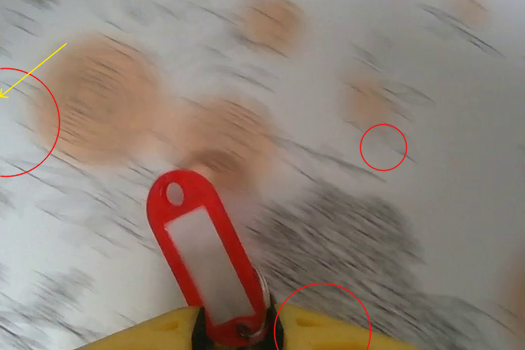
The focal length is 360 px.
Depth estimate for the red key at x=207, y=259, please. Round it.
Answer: In this image, the depth of the red key at x=207, y=259 is roughly 9 centimeters.
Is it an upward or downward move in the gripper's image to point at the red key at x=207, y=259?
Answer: In the wrist camera frame, the gripper points at the red key at x=207, y=259 by going up.
